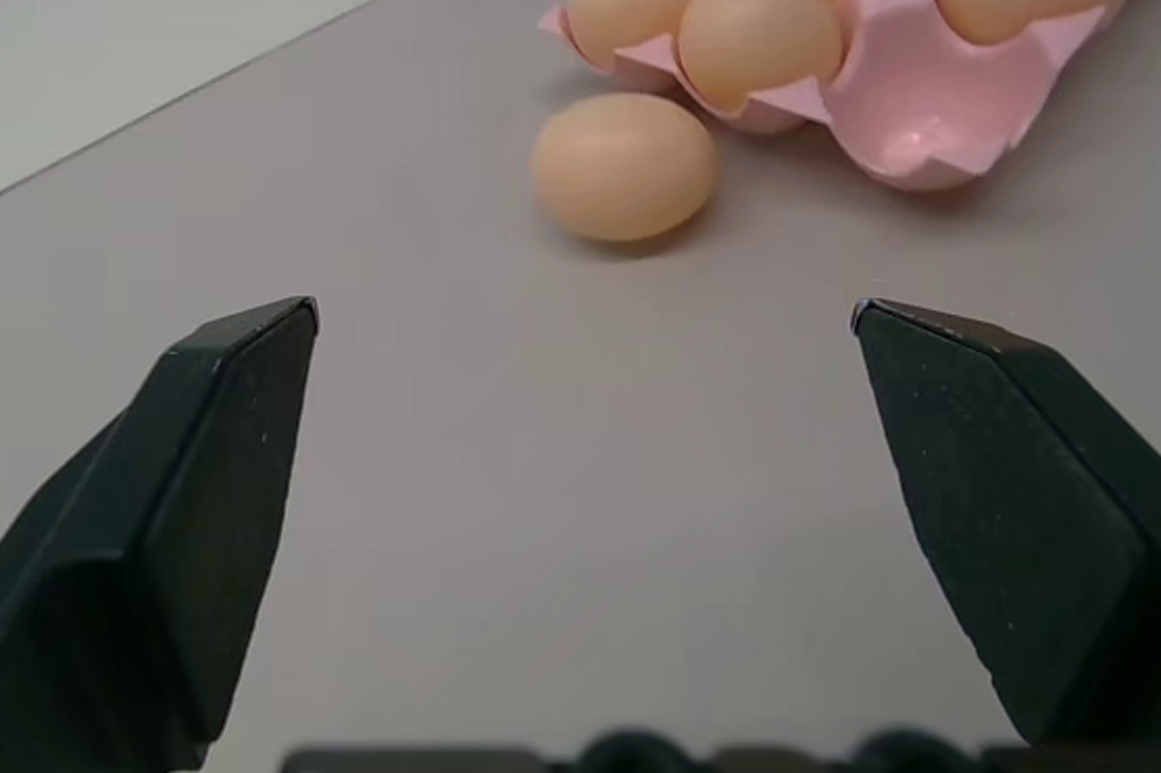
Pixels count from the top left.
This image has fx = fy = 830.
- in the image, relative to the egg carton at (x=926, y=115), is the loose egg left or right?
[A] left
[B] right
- A
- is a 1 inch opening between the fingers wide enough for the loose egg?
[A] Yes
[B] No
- B
